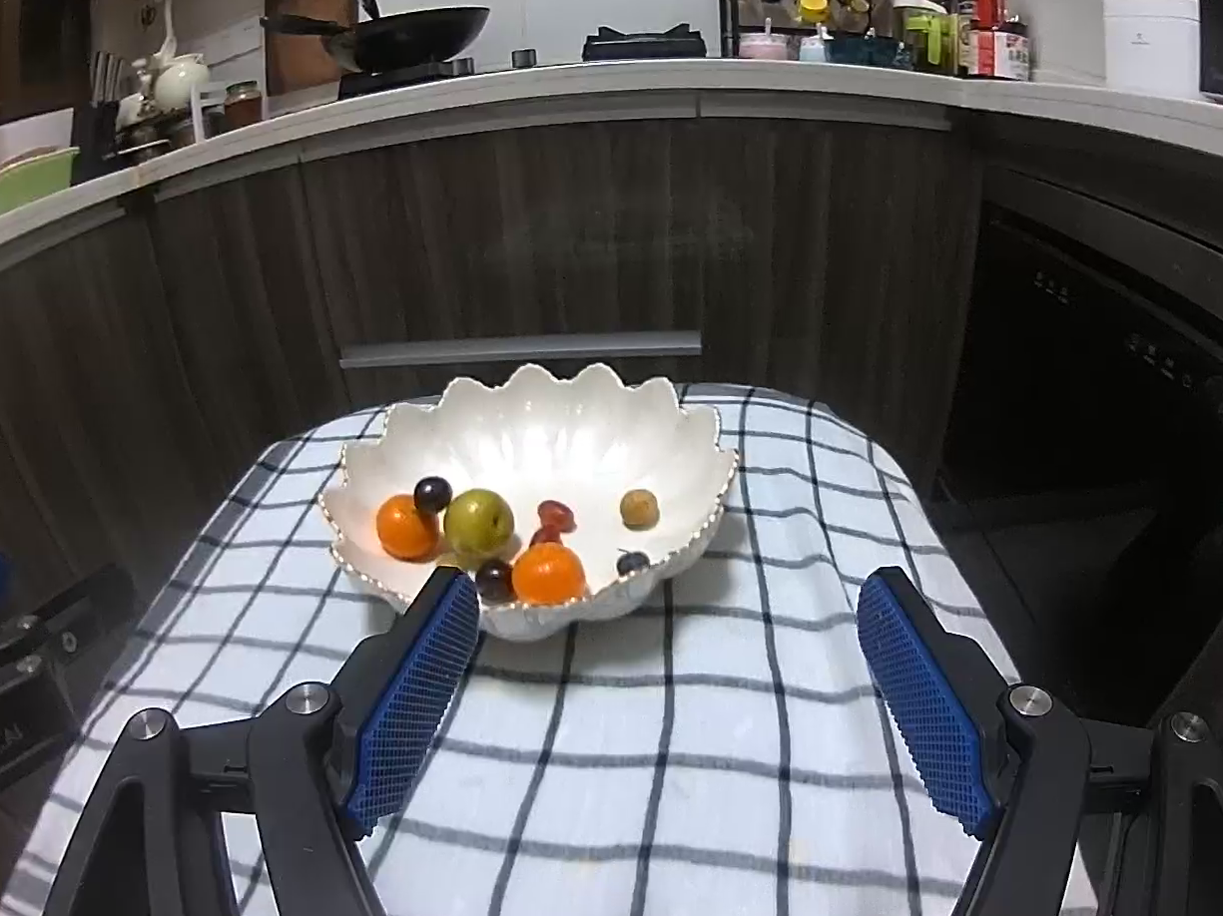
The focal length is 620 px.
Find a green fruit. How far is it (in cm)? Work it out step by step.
Location: (478, 520)
Edge pixels: (478, 489), (478, 554)
Size in the image = 554 − 489 = 65 px
Real size ≈ 4.3 cm
Distance = focal length × real size / size in the image = 620 × 4.3 / 65 = 41.0 cm
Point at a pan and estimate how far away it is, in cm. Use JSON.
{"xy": [417, 38], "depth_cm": 84.7}
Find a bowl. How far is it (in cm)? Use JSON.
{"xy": [584, 439], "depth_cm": 51.1}
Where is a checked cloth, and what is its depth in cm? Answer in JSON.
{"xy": [678, 804], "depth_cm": 24.8}
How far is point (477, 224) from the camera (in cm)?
81.0
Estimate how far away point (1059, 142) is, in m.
0.543
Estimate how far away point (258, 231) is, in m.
0.791
